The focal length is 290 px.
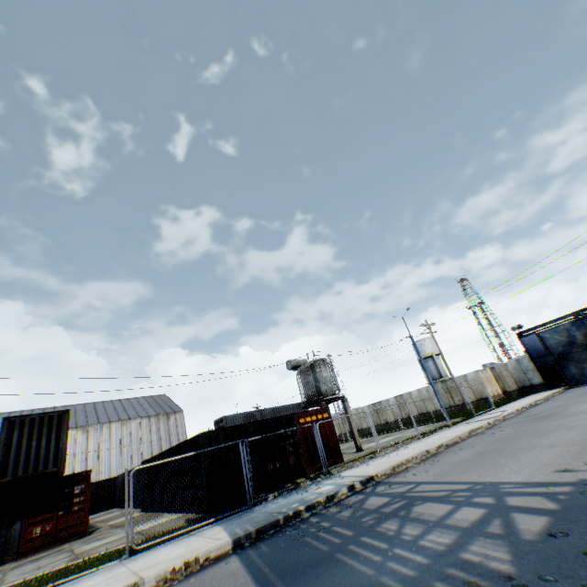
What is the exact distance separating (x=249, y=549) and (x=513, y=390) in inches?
1401

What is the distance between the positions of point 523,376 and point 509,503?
110 ft

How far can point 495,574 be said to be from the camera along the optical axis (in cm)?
341

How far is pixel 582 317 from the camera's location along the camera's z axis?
92.0 ft

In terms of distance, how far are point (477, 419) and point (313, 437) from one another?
38.5 ft

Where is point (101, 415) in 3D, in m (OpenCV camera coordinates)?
(-32.59, 20.77, 49.78)

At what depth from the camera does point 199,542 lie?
759cm

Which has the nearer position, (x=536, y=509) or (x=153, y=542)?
(x=536, y=509)

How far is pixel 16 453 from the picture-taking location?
13.8 m

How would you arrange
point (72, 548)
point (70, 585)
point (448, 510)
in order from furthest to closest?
point (72, 548) > point (70, 585) > point (448, 510)

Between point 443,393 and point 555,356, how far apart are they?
37.2 ft

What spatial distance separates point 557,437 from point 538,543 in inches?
307

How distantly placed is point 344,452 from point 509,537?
65.6 feet

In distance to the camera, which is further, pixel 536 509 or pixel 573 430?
pixel 573 430

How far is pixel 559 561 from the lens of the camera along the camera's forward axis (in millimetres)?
3332

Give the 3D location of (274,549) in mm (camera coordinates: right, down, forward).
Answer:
(-398, 5421, 6207)

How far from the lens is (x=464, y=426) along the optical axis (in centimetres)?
1734

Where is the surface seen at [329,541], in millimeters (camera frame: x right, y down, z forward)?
(719, 4923, 5824)

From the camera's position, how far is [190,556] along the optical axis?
662cm

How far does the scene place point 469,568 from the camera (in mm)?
3676

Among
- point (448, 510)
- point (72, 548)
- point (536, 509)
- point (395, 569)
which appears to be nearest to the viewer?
point (395, 569)

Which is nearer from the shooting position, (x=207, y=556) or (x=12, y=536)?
(x=207, y=556)

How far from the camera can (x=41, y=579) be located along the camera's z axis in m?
8.01
